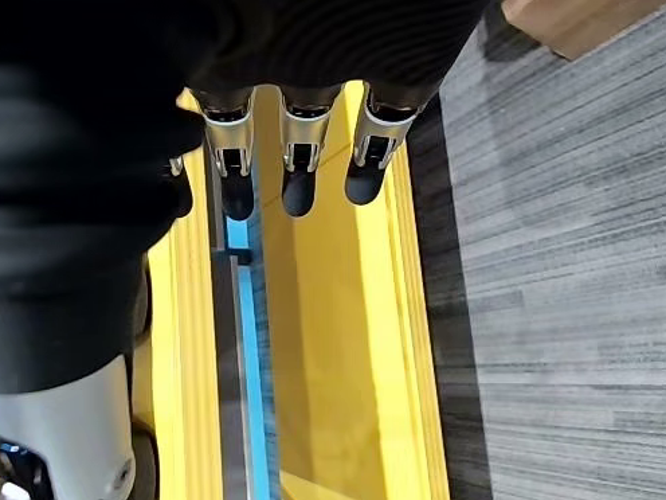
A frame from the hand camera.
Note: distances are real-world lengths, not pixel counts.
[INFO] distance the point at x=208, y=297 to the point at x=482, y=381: 0.522 meters
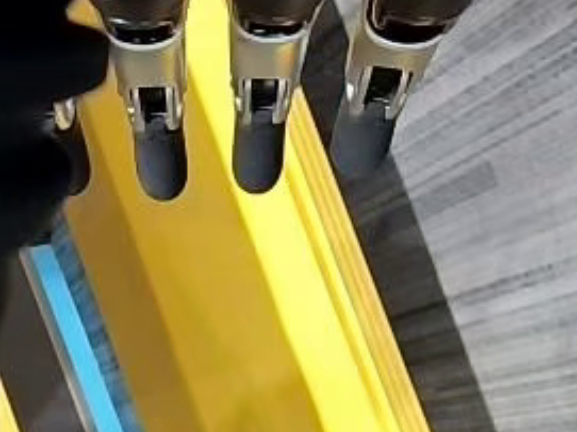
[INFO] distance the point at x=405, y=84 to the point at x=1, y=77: 0.113 meters
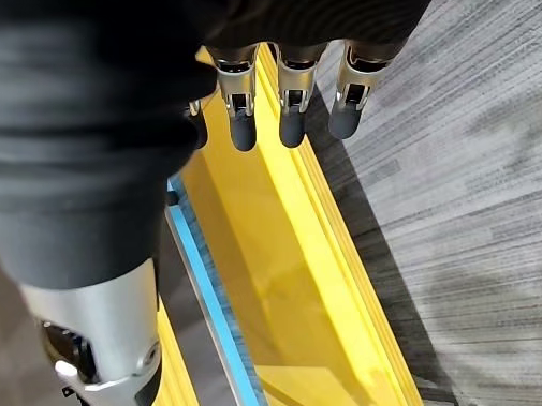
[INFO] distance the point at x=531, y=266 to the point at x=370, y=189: 0.299 meters
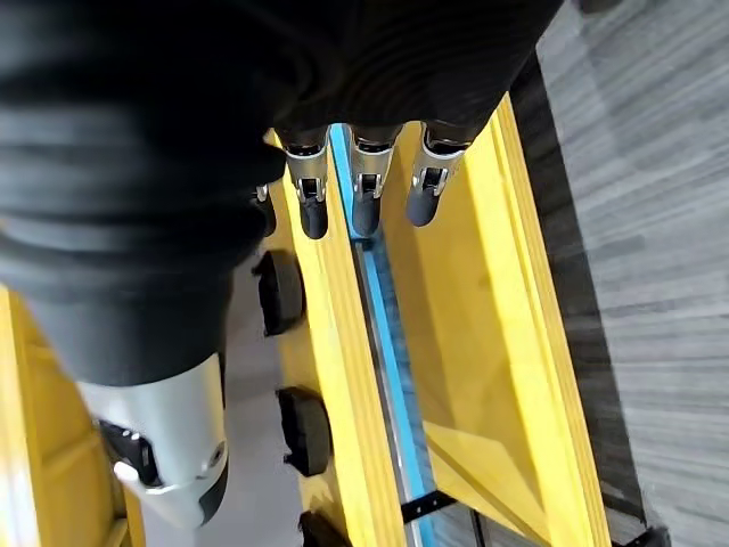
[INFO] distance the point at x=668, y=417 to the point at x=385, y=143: 0.726 meters
